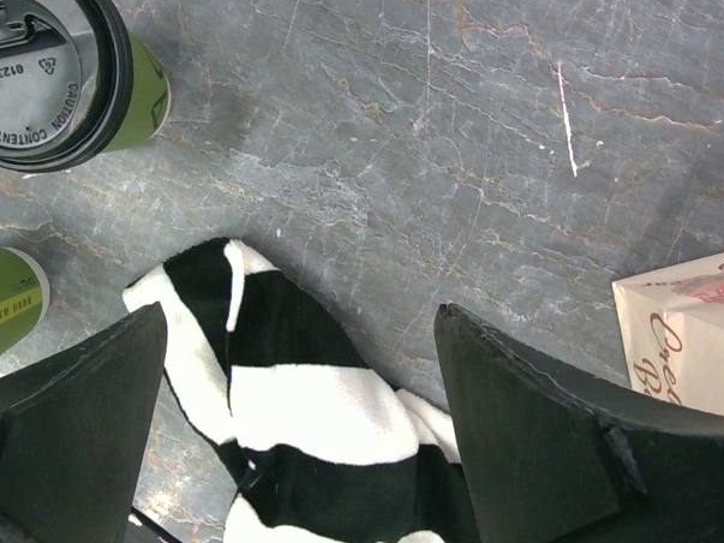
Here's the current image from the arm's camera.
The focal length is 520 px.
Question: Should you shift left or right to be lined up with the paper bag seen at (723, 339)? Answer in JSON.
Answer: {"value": "right"}

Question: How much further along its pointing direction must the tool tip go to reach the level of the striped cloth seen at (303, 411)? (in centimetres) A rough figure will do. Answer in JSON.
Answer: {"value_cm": 4}

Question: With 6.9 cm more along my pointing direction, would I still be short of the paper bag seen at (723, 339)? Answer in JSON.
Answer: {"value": false}

